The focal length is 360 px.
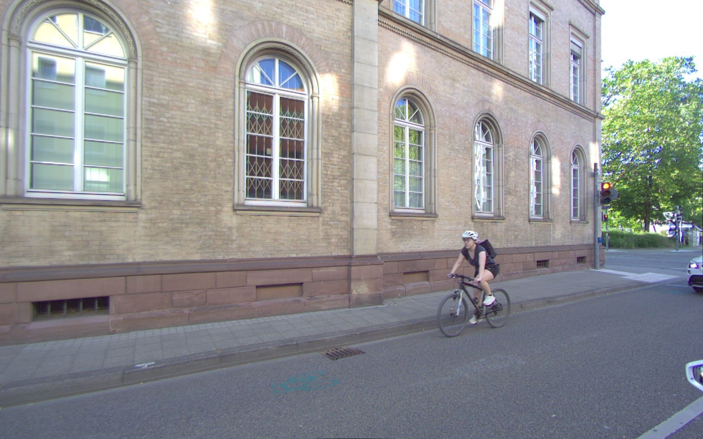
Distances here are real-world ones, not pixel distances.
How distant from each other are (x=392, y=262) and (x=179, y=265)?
4178 millimetres

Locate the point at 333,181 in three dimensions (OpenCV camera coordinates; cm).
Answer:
(-40, -75, 685)

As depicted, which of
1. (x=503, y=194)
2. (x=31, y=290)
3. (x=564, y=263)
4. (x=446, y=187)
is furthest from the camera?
(x=564, y=263)

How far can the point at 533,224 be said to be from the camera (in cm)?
1176

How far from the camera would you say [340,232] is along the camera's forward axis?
687 cm

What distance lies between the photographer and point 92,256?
5.04 metres

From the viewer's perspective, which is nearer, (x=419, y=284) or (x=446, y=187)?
(x=419, y=284)

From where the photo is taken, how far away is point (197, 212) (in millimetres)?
5689

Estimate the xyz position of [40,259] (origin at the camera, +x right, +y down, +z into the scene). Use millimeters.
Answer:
(-4163, 470, 4777)

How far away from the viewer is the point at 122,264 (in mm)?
5226

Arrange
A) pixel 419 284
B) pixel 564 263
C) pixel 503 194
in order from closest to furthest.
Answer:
1. pixel 419 284
2. pixel 503 194
3. pixel 564 263

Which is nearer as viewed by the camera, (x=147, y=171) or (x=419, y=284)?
(x=147, y=171)

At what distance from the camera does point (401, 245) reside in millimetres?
8126

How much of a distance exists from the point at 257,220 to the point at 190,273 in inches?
51.8

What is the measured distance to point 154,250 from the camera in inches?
213

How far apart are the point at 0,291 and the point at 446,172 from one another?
842 cm

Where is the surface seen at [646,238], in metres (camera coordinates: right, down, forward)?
(25.06, 1.38, 30.95)

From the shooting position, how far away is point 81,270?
194 inches

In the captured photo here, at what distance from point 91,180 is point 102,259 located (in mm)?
1333

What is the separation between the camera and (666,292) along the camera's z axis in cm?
894

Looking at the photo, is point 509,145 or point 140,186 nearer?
point 140,186

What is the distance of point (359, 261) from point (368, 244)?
1.27 feet

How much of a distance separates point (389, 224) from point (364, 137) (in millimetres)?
1910
